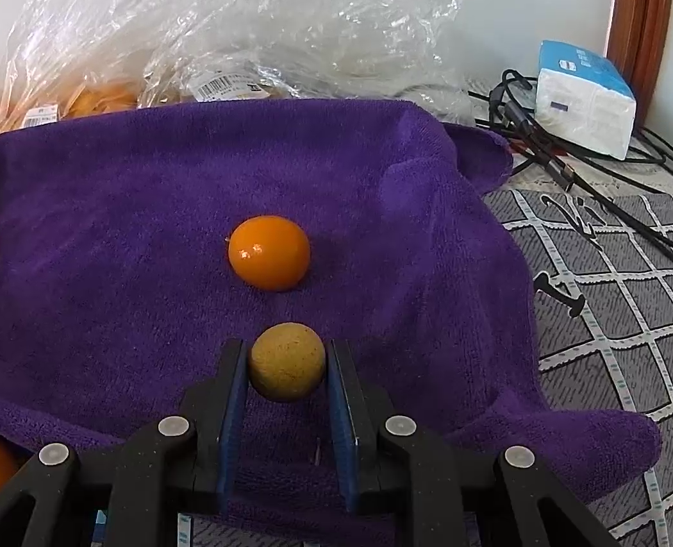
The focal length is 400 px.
[request] How far is the surface at (406, 229) away from the surface at (246, 355)?
[reply] The direct distance between the surface at (406, 229) and the surface at (246, 355) works out to 10.2 centimetres.
[request] Find the distance between the surface at (366, 367) and the camera.
[reply] The surface at (366, 367) is at a depth of 14.3 centimetres.
[request] how far past the surface at (221, 535) is the surface at (434, 337), depth-wise
[reply] From the viewpoint, the surface at (434, 337) is farther than the surface at (221, 535) by approximately 2.9 centimetres.
[request] The surface at (246, 355) and the surface at (363, 353): which is further from the camera?
[reply] Given the surface at (246, 355) and the surface at (363, 353), the farther one from the lens is the surface at (363, 353).
[request] distance from camera to the surface at (50, 238)?
[reply] By my estimate, the surface at (50, 238) is 18.6 centimetres from the camera.
